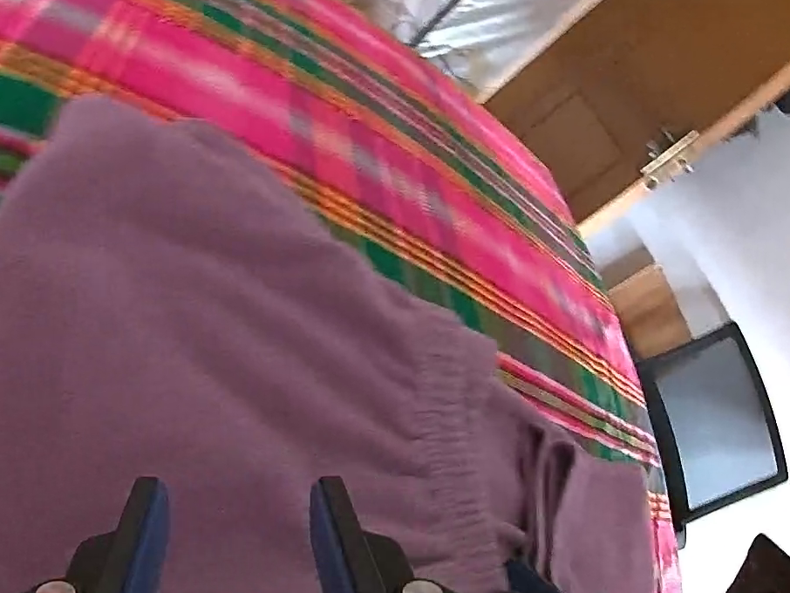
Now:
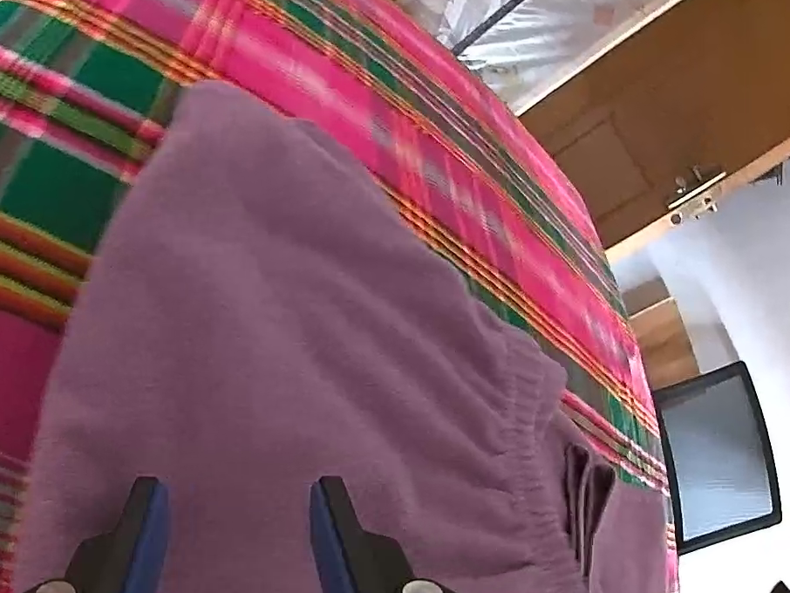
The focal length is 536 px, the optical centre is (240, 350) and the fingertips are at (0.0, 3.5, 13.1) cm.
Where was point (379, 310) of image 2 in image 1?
[262, 299]
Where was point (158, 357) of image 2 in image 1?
[10, 363]
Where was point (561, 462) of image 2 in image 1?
[514, 442]
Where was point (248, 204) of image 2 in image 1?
[111, 208]
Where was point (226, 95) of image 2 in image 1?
[97, 106]
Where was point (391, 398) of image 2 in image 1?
[280, 389]
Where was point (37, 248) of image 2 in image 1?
out of view
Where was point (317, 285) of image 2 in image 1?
[189, 280]
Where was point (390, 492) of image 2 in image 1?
[280, 484]
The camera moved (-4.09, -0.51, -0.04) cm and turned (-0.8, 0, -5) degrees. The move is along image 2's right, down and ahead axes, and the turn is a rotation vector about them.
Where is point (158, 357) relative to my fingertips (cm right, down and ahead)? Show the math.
Same point in image 1: (10, 363)
Lens distortion: too large to triangulate
Depth by eye ≈ 14.1 cm
Right of the camera = (x − centre x) × depth ÷ focal length = (158 − 240) × 14.1 ÷ 536 = -2.2 cm
Down from the camera = (y − centre y) × depth ÷ focal length = (357 − 350) × 14.1 ÷ 536 = 0.2 cm
Offset = (right, down, depth) − fingertips = (-2.2, 0.2, 14.1) − (0.0, 3.5, 13.1) = (-2.2, -3.3, 1.0) cm
Between the fingers? no
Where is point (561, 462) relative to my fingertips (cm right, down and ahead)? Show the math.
Same point in image 1: (514, 442)
Lens distortion: too large to triangulate
Depth by eye ≈ 27.7 cm
Right of the camera ≈ 19.5 cm
Down from the camera ≈ 6.8 cm
Offset = (right, down, depth) − fingertips = (19.5, 6.8, 27.7) − (0.0, 3.5, 13.1) = (19.5, 3.3, 14.6) cm
Between the fingers? no
